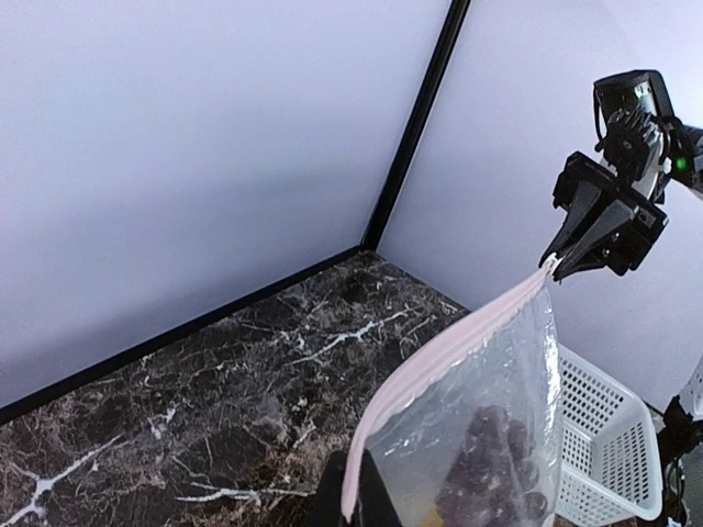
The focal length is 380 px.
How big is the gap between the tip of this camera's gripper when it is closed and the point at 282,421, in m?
0.341

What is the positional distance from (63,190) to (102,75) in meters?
0.107

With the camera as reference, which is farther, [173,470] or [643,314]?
[643,314]

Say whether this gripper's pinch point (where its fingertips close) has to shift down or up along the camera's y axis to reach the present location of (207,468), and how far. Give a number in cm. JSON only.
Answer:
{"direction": "down", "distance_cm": 14.7}

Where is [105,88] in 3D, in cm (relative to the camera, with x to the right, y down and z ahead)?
(-20.3, -15.2, 25.6)

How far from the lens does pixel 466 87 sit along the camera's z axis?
0.712 metres

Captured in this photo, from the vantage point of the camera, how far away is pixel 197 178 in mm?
403

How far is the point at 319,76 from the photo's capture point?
1.574 ft

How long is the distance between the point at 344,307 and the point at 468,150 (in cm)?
42.9

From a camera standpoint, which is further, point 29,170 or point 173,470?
point 173,470

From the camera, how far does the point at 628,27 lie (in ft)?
1.578

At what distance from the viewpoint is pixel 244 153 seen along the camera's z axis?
0.446 metres

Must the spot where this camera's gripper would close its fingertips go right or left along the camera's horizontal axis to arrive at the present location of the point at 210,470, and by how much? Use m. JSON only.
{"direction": "left", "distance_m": 0.133}

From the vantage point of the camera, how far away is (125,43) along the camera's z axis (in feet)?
0.807

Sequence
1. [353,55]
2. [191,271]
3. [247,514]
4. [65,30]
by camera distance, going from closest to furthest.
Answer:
[65,30] < [247,514] < [191,271] < [353,55]

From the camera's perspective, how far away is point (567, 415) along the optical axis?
0.515 metres

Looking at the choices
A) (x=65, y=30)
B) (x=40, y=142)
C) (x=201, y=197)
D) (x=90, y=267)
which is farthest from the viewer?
(x=201, y=197)

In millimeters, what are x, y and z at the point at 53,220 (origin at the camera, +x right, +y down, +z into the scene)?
(-262, -41, 271)

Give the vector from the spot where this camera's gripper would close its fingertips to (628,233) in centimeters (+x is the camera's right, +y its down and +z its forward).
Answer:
(22.7, -8.0, 14.8)

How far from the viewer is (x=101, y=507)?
0.241 metres

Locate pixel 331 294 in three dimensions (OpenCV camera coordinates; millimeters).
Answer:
(-19, 51, 654)

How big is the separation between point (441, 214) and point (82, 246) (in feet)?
2.306

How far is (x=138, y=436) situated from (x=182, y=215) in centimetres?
25.2

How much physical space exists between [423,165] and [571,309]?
1.503ft

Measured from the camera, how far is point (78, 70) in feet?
0.740

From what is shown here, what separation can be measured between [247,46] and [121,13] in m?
0.156

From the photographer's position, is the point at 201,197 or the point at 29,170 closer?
the point at 29,170
